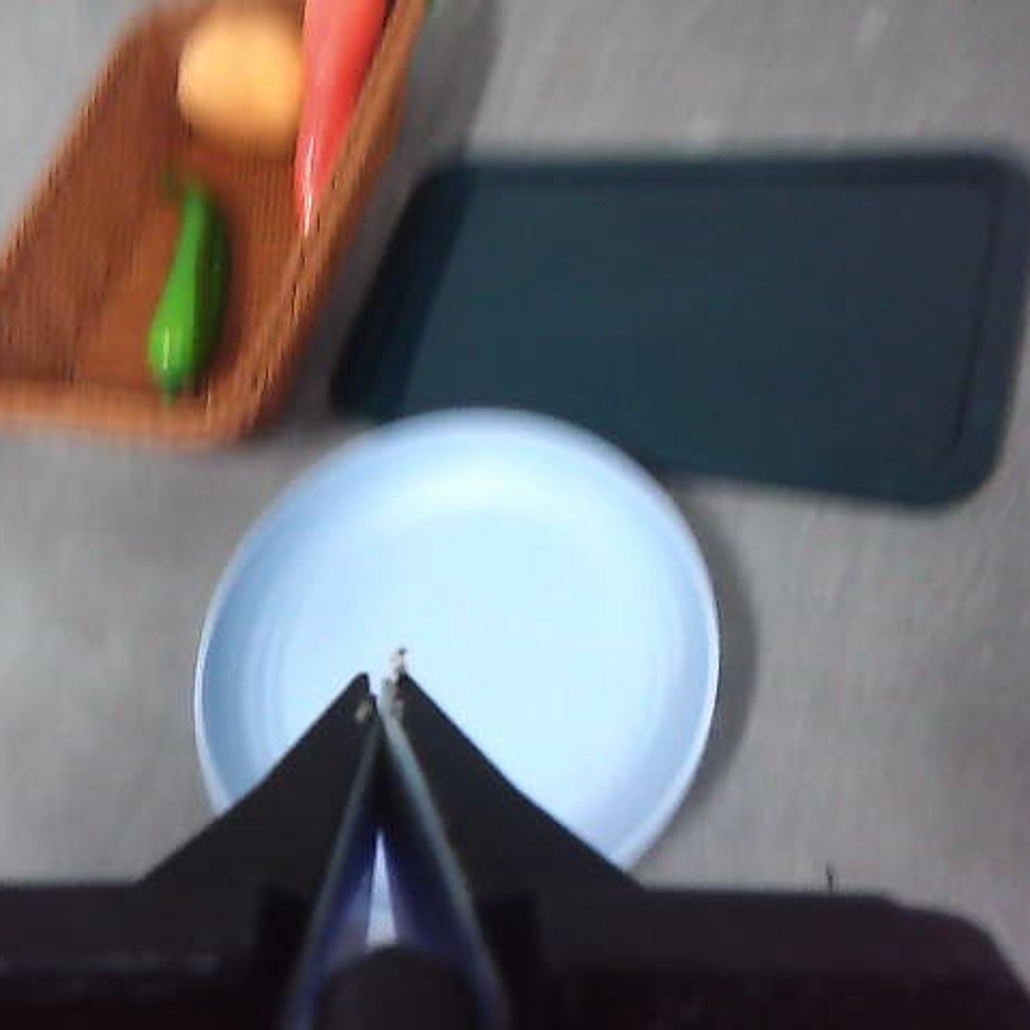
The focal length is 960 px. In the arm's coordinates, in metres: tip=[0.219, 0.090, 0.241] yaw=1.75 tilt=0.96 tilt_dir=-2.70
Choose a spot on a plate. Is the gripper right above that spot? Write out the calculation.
Plate: at (455, 623)
Going straight down, the gripper lands at: (621, 963)
Offset right in the picture ≈ -0.050 m
Offset up in the picture ≈ 0.123 m
Picture right, in the arm's axes = (cos(yaw), sin(yaw)) = (cos(1.75), sin(1.75)) = (-0.178, 0.984)
Picture up, in the arm's axes = (-sin(yaw), cos(yaw)) = (-0.984, -0.178)
Move = offset right × picture right + offset up × picture up = -0.050 × (-0.178, 0.984) + 0.123 × (-0.984, -0.178) = (-0.112, -0.071) m
Goal = tip + move = (0.219, 0.090) + (-0.112, -0.071) = (0.107, 0.019) m
Length of the move = √((-0.112)² + (-0.071)²) = 0.133 m
Lined up (within 0.02 m)? 0.133 ≥ 0.02, so no
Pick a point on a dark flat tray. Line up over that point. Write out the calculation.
Dark flat tray: at (709, 325)
Going straight down, the gripper lands at: (621, 963)
Offset right in the picture ≈ 0.065 m
Offset up in the picture ≈ 0.233 m
Picture right, in the arm's axes = (cos(yaw), sin(yaw)) = (cos(1.75), sin(1.75)) = (-0.178, 0.984)
Picture up, in the arm's axes = (-sin(yaw), cos(yaw)) = (-0.984, -0.178)
Move = offset right × picture right + offset up × picture up = 0.065 × (-0.178, 0.984) + 0.233 × (-0.984, -0.178) = (-0.241, 0.022) m
Goal = tip + move = (0.219, 0.090) + (-0.241, 0.022) = (-0.022, 0.112) m
Length of the move = √((-0.241)² + 0.022²) = 0.242 m
Lined up to begin with (within 0.02 m)? 0.242 ≥ 0.02, so no
